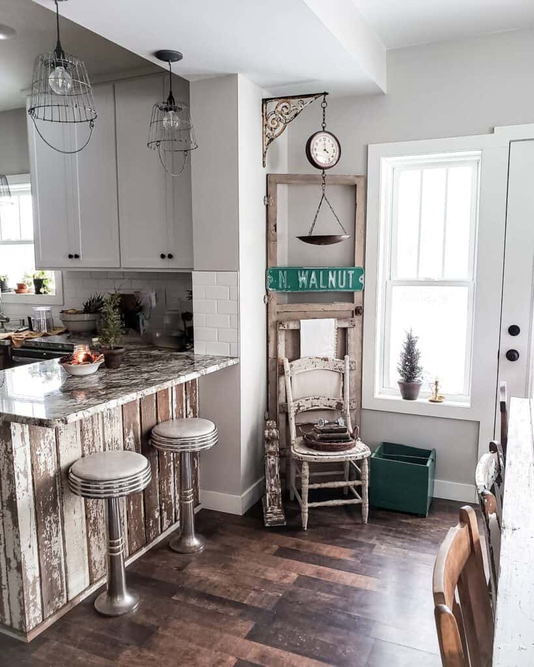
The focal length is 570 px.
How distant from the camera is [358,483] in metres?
3.28

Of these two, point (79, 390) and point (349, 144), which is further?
point (349, 144)

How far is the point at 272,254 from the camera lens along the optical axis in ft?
11.8

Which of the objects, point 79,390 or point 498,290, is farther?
point 498,290

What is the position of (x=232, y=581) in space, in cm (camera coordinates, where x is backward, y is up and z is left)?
(-270, -118, 16)

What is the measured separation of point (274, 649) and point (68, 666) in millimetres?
785

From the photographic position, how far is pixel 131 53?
3.38 metres

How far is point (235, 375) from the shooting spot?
3330mm

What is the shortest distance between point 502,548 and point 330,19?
225 cm

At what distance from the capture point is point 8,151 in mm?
4754

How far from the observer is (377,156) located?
3.52 m

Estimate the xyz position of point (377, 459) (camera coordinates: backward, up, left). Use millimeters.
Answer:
(-3406, -754, -658)

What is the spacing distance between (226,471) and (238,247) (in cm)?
134

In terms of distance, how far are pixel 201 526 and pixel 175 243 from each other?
1704 millimetres

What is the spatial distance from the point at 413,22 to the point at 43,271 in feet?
11.1

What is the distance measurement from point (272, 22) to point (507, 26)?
4.97ft

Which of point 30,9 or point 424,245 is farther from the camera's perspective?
point 424,245

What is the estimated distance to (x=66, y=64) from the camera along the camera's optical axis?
6.70 feet

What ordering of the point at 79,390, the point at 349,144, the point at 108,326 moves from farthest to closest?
1. the point at 349,144
2. the point at 108,326
3. the point at 79,390

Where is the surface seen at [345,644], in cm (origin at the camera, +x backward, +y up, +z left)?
(-226, -124, -31)

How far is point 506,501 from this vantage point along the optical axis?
5.29 ft

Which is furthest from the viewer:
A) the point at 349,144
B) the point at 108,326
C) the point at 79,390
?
the point at 349,144

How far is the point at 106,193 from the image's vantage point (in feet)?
12.3
